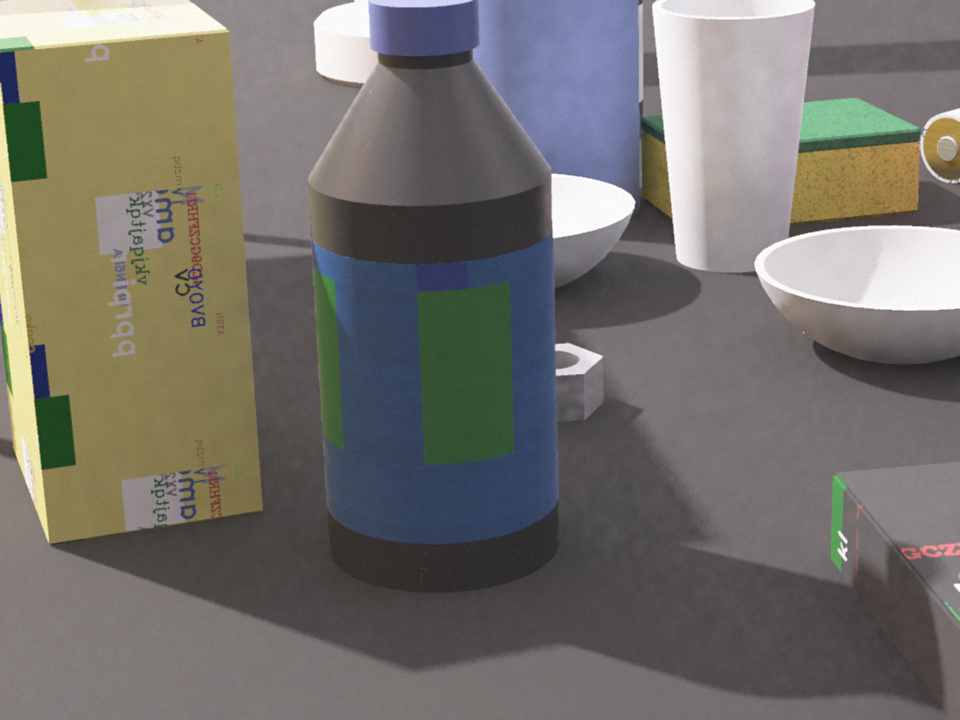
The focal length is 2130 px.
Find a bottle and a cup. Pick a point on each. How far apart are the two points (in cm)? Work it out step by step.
Bottle: pixel (435, 318), depth ≈ 56.9 cm
Cup: pixel (731, 123), depth ≈ 84.9 cm
Gap across the image ≈ 14.0 cm
Depth gap = 84.9 − 56.9 = 28.0 cm
Total distance = √(gap across the image² + depth gap²) = √(14.0² + 28.0²) = 31.3 cm
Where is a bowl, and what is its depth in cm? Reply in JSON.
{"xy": [875, 280], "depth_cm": 81.8}
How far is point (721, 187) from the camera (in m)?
0.861
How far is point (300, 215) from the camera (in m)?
0.981
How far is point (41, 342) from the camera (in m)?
0.614
